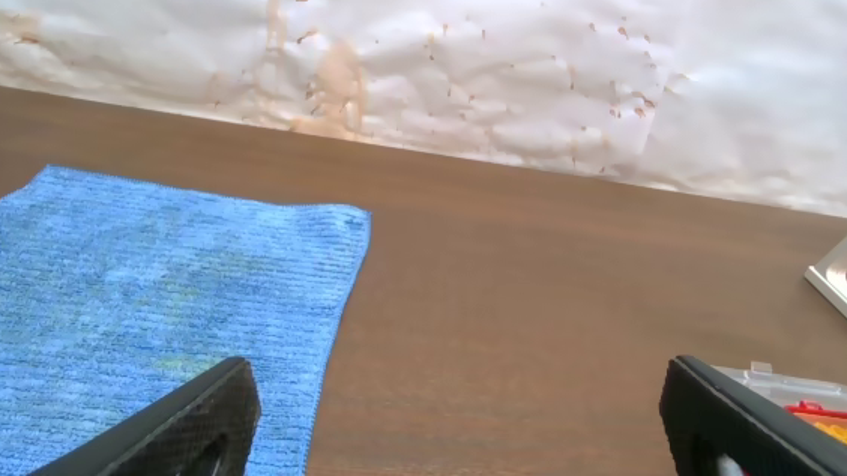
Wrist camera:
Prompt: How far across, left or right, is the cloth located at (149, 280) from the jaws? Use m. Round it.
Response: 0.23 metres to the left to line up with the cloth located at (149, 280).

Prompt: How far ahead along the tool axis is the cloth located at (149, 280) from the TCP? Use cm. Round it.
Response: Roughly 20 centimetres ahead of the tips.

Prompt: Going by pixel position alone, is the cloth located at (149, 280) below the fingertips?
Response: No.

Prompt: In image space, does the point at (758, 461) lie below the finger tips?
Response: Yes.

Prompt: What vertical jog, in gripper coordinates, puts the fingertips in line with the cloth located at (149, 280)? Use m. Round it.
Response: In the tool frame, the vertical correction needed to align with the cloth located at (149, 280) is 0.13 metres down.

